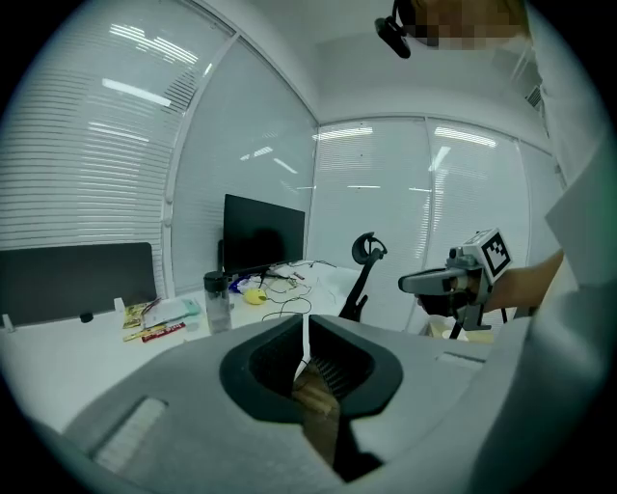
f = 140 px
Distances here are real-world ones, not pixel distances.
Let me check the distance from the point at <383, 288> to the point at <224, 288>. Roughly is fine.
About 1.3 m.
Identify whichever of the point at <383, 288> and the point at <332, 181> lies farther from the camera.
The point at <332, 181> is deeper.
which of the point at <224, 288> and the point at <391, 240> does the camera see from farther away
The point at <391, 240>, by depth.
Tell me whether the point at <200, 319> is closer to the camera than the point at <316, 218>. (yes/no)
Yes
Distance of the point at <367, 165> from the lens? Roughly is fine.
1.3 m.
